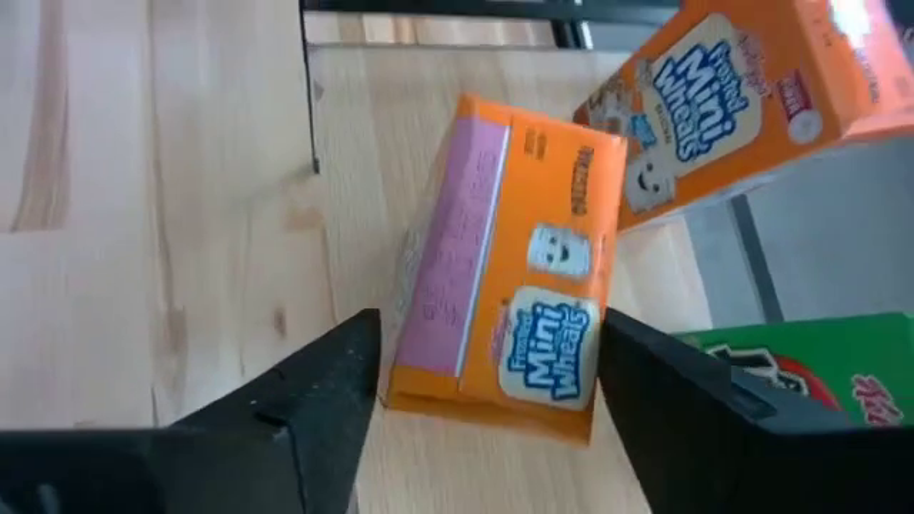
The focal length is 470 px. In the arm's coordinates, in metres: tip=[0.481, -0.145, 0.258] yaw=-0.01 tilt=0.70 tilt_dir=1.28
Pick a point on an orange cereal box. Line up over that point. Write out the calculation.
Orange cereal box: pixel (509, 271)
Spot straight below the gripper: (500, 334)
Gap right in the image ≈ -0.003 m
Gap up in the image ≈ 0.011 m
Image right, in the arm's axes = (cos(yaw), sin(yaw)) = (cos(-0.01), sin(-0.01)) = (1.000, -0.010)
Image up, in the arm's axes = (-sin(yaw), cos(yaw)) = (0.010, 1.000)
Move = gap right × image right + gap up × image up = -0.003 × (1.000, -0.010) + 0.011 × (0.010, 1.000) = (-0.003, 0.011) m
Target = tip + move = (0.481, -0.145) + (-0.003, 0.011) = (0.478, -0.134) m
Length of the move = √((-0.003)² + 0.011²) = 0.011 m
Lined up to begin with (within 0.02 m)? 0.011 < 0.02, so yes
